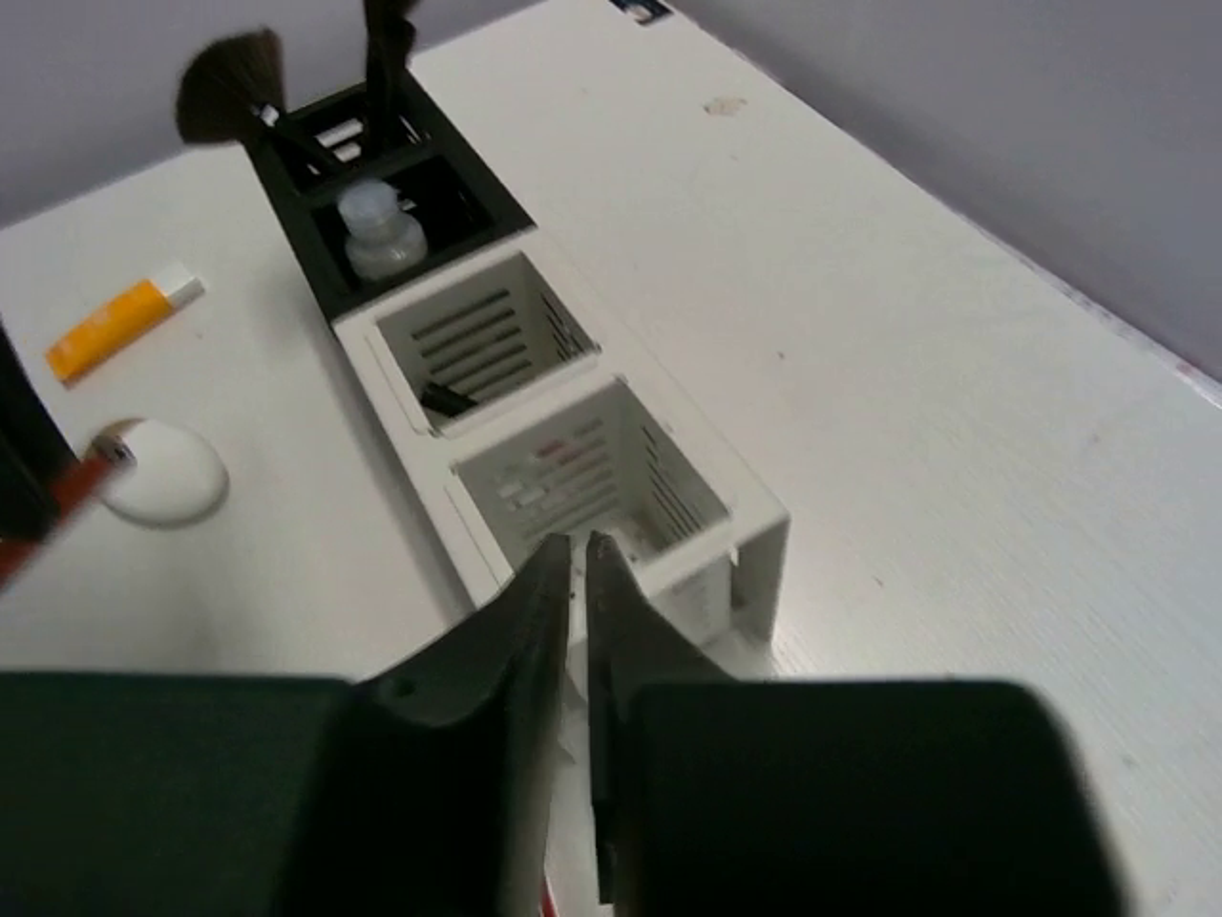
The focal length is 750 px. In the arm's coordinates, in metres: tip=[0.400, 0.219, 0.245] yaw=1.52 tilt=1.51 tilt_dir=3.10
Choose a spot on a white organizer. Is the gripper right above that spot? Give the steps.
White organizer: at (583, 438)
Where the gripper would land: (652, 799)
Offset right in the picture ~ -0.019 m
Offset up in the picture ~ 0.116 m
Picture right, in the arm's axes = (cos(yaw), sin(yaw)) = (cos(1.52), sin(1.52)) = (0.051, 0.999)
Picture up, in the arm's axes = (-sin(yaw), cos(yaw)) = (-0.999, 0.051)
Move = offset right * picture right + offset up * picture up = -0.019 * (0.051, 0.999) + 0.116 * (-0.999, 0.051) = (-0.117, -0.013) m
Target = tip + move = (0.400, 0.219) + (-0.117, -0.013) = (0.283, 0.206) m
Length of the move = sqrt((-0.117)**2 + (-0.013)**2) = 0.118 m
Lined up (within 0.02 m)? 0.118 >= 0.02, so no
